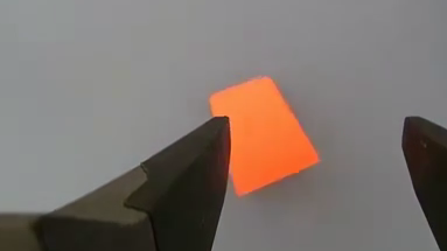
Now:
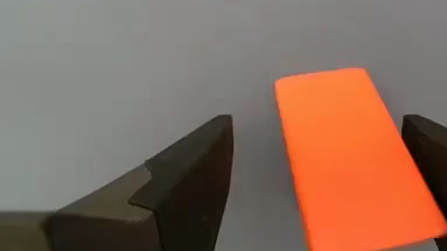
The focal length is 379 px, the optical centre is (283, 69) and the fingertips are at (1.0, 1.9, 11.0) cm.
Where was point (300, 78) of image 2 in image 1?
[227, 92]
